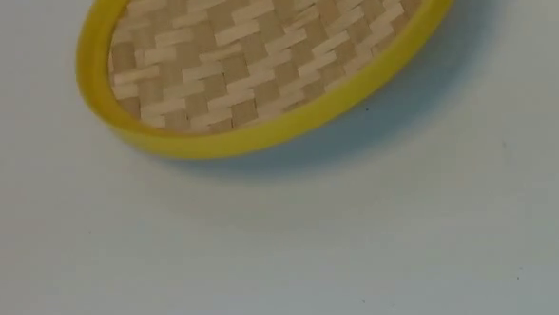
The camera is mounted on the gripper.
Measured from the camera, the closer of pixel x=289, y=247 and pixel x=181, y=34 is pixel x=289, y=247.
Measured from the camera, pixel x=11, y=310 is 52.8 centimetres away.
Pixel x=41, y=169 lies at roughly 58.1 centimetres from the camera.
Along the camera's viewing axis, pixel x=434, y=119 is 53.2 centimetres out.
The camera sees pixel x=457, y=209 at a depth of 49.4 centimetres.
